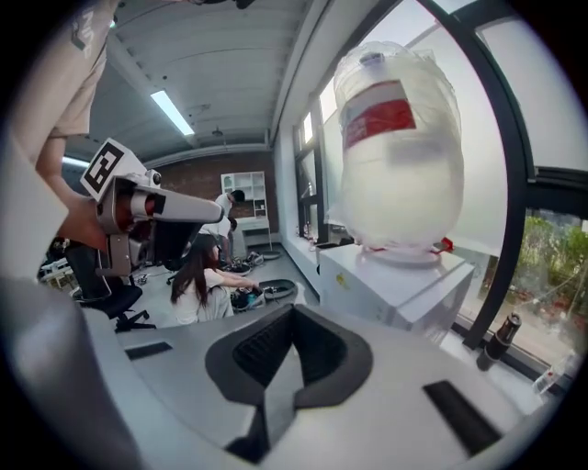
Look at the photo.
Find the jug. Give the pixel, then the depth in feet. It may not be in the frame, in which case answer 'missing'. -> (398, 152), 0.5 feet
